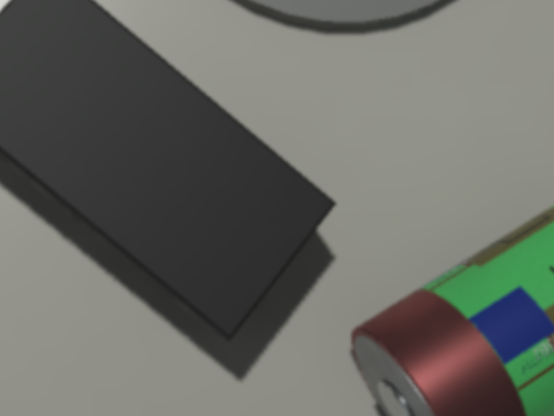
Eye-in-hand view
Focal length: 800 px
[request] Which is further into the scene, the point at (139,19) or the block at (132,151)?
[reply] the point at (139,19)
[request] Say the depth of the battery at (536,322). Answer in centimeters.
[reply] 14.4cm
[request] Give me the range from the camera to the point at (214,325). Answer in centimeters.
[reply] 14.1cm
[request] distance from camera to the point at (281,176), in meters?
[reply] 0.146m
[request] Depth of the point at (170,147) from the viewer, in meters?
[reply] 0.142m
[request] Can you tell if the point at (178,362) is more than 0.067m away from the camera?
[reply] yes
